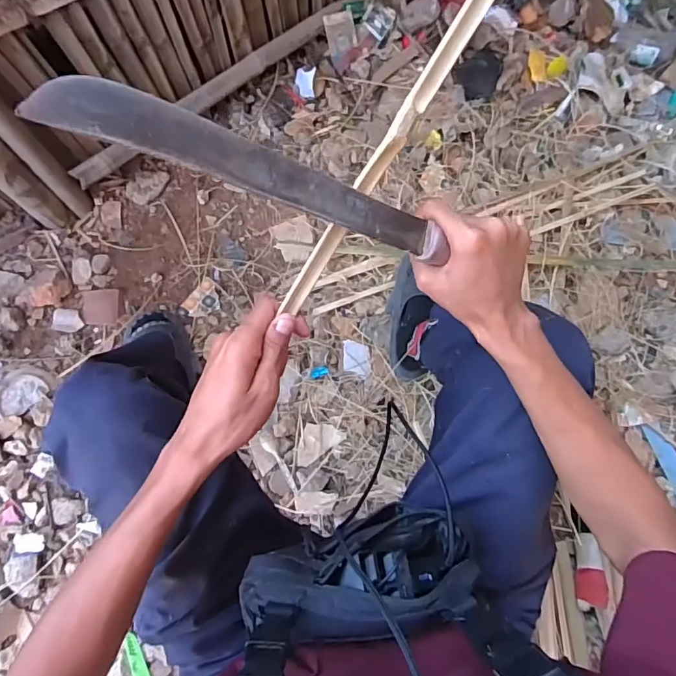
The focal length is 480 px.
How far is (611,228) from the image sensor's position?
112.2cm

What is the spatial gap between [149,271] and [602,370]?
106.4 centimetres

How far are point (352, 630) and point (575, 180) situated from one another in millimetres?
1103

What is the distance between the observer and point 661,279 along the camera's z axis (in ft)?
3.700

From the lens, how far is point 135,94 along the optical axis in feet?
0.939

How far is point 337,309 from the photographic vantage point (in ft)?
3.560

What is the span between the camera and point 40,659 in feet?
1.209

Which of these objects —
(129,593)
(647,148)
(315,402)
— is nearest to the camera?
(129,593)

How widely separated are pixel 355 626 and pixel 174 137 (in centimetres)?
43.9

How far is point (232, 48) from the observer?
1116 millimetres

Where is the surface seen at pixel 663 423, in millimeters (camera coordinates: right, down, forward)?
(722, 190, 1056)

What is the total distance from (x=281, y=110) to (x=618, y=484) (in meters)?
1.137

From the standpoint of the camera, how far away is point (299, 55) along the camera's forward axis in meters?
1.276

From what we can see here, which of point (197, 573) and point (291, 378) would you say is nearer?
point (197, 573)

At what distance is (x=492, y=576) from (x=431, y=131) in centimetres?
101.1

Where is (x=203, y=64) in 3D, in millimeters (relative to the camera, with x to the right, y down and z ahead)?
(-310, -632, 1098)

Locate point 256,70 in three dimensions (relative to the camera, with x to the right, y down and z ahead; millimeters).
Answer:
(-196, -646, 1149)

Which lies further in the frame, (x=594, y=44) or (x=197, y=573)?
(x=594, y=44)

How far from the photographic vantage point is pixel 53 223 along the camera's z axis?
1140 millimetres

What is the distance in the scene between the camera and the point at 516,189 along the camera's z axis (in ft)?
3.693

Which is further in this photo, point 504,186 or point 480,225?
point 504,186

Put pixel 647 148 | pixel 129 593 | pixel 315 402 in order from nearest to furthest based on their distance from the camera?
pixel 129 593, pixel 315 402, pixel 647 148

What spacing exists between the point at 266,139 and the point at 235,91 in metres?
0.148
